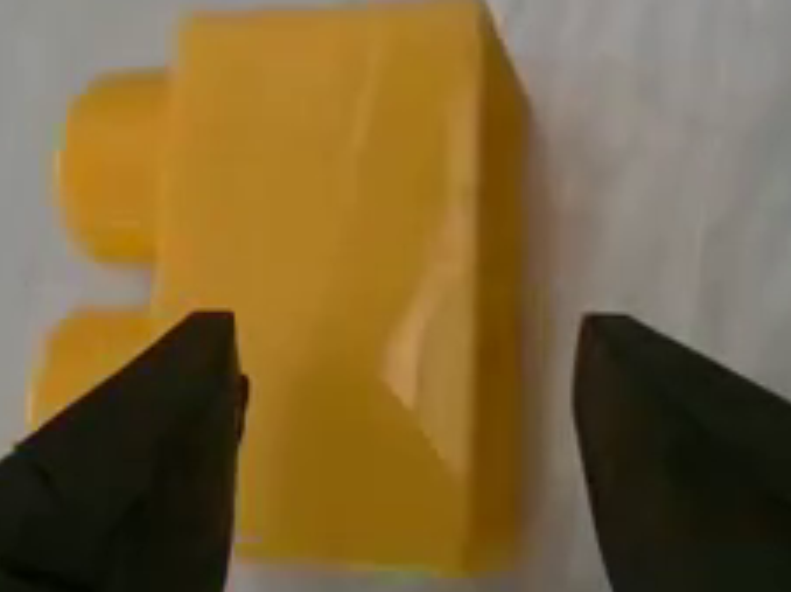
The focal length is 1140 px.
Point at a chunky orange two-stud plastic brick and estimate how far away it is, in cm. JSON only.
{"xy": [299, 166], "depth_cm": 13.1}
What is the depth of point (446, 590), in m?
0.147
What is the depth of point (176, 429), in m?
0.079
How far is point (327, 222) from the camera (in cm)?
12.8
